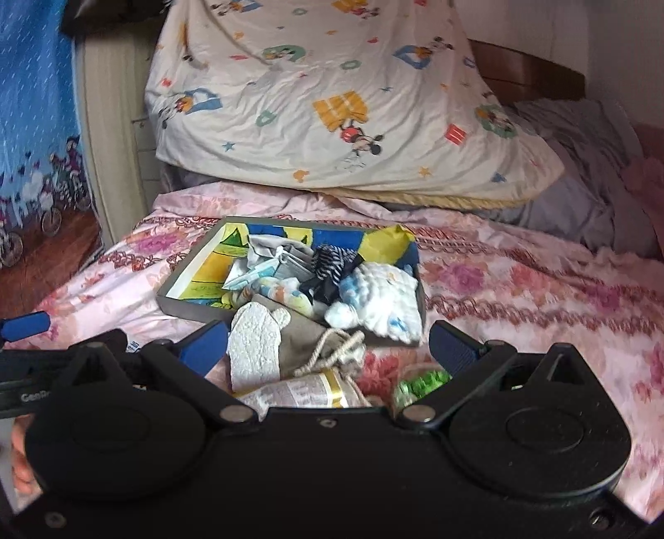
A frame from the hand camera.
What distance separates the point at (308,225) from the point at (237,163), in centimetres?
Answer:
20.0 centimetres
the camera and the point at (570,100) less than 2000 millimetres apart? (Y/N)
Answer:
Y
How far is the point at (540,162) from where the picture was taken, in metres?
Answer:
0.534 metres
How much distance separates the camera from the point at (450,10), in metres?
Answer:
0.639 metres
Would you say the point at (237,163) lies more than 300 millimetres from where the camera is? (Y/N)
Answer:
Y
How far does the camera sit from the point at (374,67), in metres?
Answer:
0.662 metres
